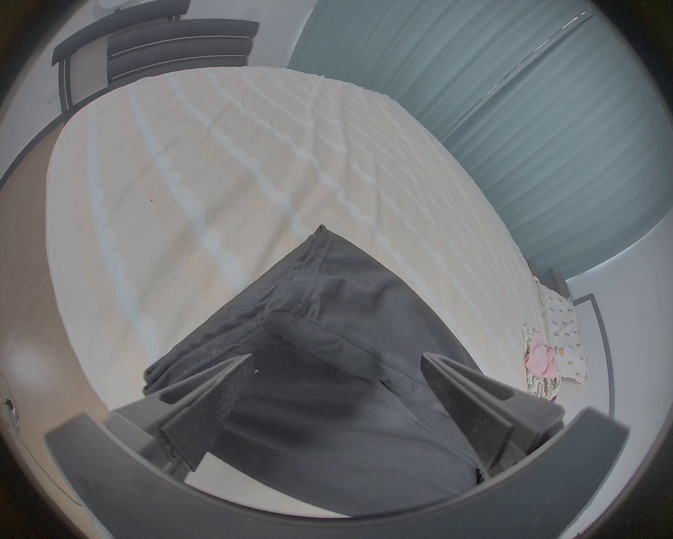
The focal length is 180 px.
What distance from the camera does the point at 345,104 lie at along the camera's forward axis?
0.403m

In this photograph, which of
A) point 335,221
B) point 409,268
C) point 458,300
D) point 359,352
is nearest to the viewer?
point 359,352

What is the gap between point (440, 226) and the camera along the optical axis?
0.320 m

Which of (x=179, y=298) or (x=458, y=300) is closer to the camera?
(x=179, y=298)

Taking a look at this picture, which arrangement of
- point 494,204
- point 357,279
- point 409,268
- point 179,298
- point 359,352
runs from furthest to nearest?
point 494,204 > point 409,268 > point 357,279 > point 359,352 > point 179,298

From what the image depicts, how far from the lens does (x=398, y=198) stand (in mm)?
281

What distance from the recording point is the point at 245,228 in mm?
146

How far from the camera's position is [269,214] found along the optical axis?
0.533 ft

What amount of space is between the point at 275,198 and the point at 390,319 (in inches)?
6.50

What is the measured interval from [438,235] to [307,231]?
0.821ft

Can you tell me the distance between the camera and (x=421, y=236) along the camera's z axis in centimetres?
26.9

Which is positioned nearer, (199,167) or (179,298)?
(179,298)

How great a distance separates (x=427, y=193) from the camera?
0.356 metres

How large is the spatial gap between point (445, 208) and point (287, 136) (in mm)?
365

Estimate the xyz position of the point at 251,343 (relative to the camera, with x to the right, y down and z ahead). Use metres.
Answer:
(-0.057, 0.050, 0.112)

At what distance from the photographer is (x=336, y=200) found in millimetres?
210

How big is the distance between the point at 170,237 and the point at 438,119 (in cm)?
162.0

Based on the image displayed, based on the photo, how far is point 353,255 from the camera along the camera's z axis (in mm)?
178

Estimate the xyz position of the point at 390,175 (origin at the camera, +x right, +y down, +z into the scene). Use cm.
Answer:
(10.1, -17.2, 30.5)

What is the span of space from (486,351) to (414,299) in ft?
0.743

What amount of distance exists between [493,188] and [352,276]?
1583 mm

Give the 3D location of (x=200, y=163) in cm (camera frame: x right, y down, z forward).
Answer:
(-14.0, -11.0, 14.7)

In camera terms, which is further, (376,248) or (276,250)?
(376,248)
